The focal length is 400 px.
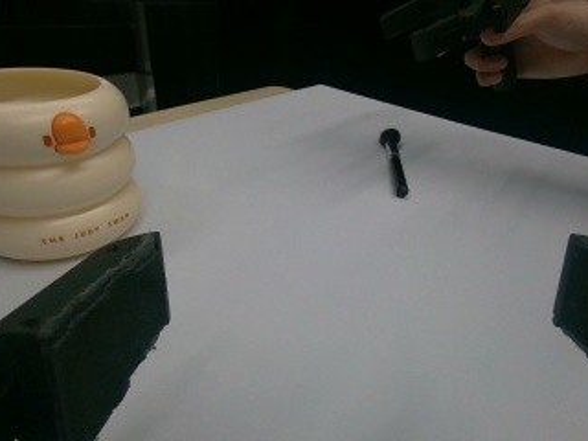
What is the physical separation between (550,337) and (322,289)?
145 millimetres

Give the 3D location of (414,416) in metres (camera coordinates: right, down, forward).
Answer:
(0.058, 0.095, 0.188)

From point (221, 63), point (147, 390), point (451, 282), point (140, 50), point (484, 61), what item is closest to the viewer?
point (147, 390)

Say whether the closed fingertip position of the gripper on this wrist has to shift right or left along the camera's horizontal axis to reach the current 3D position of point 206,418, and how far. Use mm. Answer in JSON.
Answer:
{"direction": "left", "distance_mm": 58}

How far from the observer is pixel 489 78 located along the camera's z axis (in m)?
0.390

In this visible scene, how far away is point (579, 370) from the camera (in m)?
0.214

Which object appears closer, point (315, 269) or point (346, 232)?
point (315, 269)

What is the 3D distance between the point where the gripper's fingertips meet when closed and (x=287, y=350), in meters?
0.125

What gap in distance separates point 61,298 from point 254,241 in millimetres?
237

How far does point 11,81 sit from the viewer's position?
0.277m

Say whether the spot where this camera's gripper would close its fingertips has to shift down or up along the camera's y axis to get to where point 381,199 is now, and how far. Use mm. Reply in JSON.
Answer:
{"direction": "up", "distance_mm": 27}

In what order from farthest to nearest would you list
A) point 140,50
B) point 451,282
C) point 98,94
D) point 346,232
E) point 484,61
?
point 140,50
point 484,61
point 346,232
point 451,282
point 98,94

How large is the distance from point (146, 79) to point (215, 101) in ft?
4.386

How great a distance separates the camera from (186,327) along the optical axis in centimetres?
22.8

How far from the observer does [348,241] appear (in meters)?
0.307

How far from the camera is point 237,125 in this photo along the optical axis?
49.4 centimetres

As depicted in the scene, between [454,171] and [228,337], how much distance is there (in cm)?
32.1

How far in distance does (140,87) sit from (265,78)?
26.47 inches

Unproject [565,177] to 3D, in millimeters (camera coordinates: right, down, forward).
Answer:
(316, -50, 438)

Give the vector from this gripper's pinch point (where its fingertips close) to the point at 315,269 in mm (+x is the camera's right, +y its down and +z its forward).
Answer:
(-3, 26, 164)

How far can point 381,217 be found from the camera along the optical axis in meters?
0.339

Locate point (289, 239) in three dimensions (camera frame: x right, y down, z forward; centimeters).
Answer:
(-0.3, 1.5, 30.4)

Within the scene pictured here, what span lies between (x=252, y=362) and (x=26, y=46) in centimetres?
172.6

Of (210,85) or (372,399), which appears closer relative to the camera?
(372,399)

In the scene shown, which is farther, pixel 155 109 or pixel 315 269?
pixel 155 109

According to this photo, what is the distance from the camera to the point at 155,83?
73.01 inches

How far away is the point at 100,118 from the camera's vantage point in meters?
0.239
